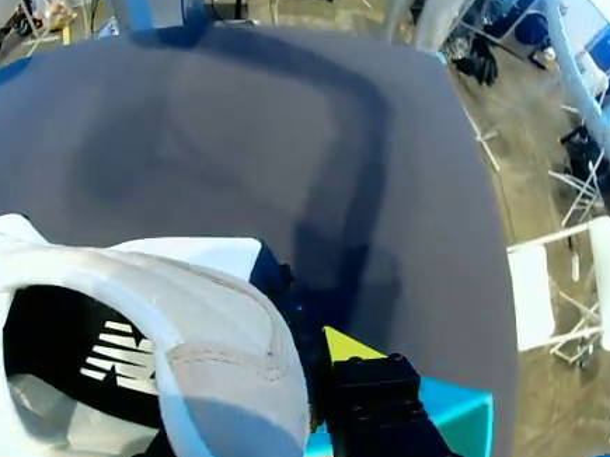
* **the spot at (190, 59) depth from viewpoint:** 428 mm
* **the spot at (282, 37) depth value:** 483 mm
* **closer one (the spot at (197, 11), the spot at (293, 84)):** the spot at (293, 84)
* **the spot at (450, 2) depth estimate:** 1076 mm
